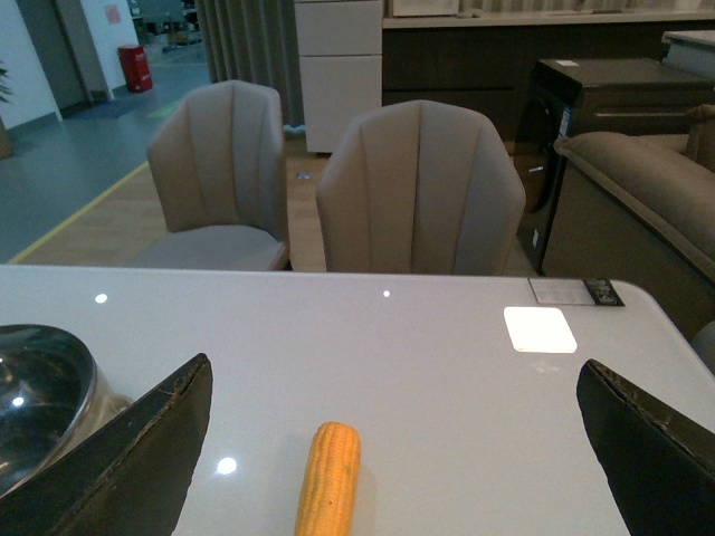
The distance from the camera to the spot at (x=272, y=258) comes out to 1388 millimetres.
As for the spot at (x=418, y=446) and the spot at (x=523, y=333), the farther away is the spot at (x=523, y=333).
From the viewpoint of this photo, the spot at (x=9, y=412) is 454 millimetres away.
The camera sees the spot at (x=657, y=361) at a depth of 610 millimetres.
The 3D distance between the spot at (x=418, y=446) and the spot at (x=523, y=333) comes to 266 millimetres.
The additional distance from the camera to the spot at (x=277, y=108), beyond the spot at (x=283, y=384), is 662 millimetres.
